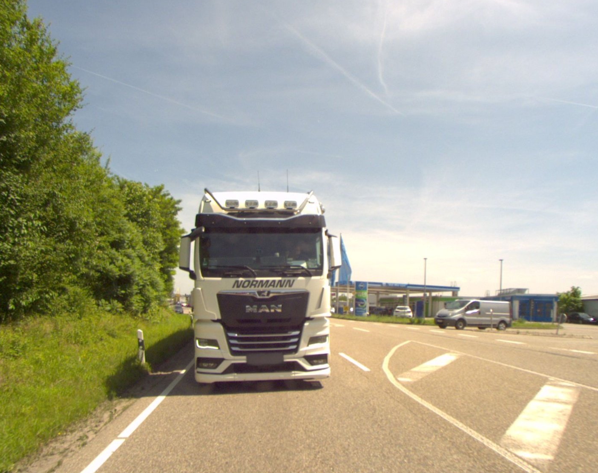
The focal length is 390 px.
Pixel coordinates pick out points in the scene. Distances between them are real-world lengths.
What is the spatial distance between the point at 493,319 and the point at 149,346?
18710 mm

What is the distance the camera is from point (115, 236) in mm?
18692

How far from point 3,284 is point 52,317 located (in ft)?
14.6

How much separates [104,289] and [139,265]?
2400 mm

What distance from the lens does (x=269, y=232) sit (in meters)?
8.35

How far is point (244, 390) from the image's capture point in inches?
274

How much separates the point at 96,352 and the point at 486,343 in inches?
517

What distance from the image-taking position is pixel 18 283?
353 inches

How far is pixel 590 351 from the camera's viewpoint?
11314mm

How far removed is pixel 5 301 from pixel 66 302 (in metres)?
4.50

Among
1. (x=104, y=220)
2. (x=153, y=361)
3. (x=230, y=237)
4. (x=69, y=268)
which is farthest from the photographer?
(x=104, y=220)

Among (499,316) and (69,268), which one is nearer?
(69,268)

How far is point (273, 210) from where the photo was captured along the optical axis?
691cm

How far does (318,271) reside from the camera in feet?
27.2

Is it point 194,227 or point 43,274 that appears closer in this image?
point 194,227

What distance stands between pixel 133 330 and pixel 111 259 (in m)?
3.46

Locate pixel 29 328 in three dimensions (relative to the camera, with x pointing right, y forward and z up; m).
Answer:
(-7.12, 9.58, -2.38)

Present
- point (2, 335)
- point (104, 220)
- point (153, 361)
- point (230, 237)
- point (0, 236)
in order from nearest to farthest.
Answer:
point (230, 237), point (2, 335), point (0, 236), point (153, 361), point (104, 220)

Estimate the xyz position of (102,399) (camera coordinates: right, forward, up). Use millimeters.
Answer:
(-3347, 6039, -2721)

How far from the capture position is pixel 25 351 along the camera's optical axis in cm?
821

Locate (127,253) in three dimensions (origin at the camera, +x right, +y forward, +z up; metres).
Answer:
(-8.80, 19.49, -0.89)

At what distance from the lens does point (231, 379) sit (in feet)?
20.3

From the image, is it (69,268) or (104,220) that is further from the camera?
(104,220)
